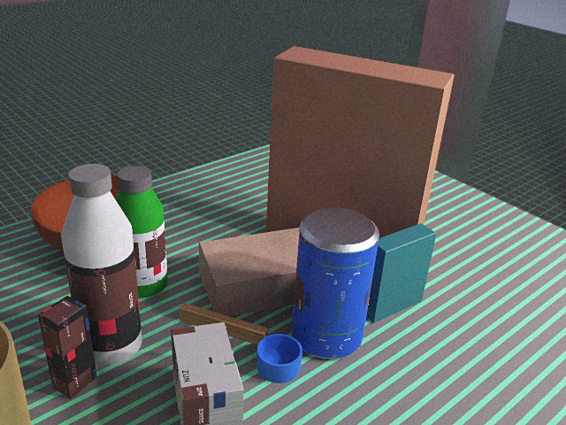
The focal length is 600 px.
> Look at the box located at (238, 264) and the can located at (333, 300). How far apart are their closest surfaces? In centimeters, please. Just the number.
1.8
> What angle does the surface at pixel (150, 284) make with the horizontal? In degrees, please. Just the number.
89
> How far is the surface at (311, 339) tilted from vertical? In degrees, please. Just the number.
0
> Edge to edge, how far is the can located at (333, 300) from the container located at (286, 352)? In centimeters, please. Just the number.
0.8
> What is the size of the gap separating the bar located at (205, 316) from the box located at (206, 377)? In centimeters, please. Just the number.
4.1
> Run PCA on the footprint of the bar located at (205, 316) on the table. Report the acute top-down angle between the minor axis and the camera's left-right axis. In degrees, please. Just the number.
71
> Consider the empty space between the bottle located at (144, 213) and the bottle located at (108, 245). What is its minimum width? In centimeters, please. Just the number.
3.7
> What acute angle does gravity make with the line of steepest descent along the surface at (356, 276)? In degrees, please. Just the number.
0
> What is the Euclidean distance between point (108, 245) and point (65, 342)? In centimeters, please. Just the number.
7.9
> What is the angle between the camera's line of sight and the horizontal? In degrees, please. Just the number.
31
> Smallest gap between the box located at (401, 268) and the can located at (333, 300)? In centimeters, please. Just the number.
1.7
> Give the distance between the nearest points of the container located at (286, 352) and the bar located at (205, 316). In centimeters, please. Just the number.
0.8
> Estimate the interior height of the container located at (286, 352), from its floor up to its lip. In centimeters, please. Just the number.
1.5
